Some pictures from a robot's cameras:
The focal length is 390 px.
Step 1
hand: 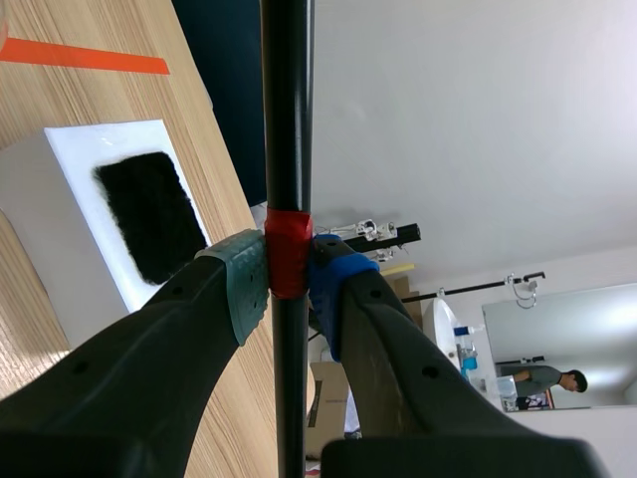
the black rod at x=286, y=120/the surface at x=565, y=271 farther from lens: The surface at x=565, y=271.
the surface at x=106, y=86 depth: 1.3 ft.
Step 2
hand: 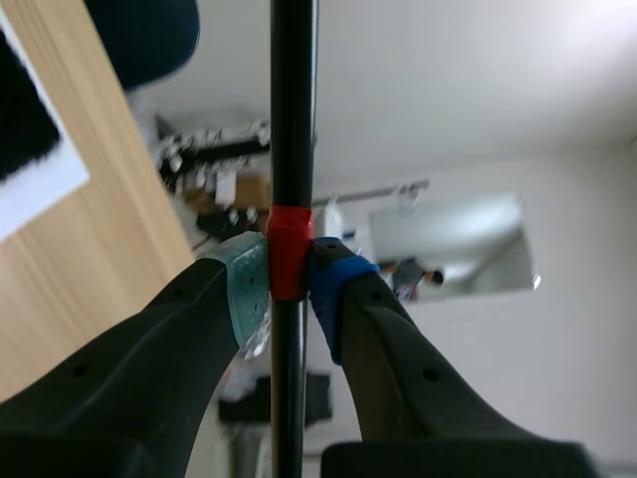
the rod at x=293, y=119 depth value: 0.4 ft.
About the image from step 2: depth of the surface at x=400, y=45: 5.0 ft.
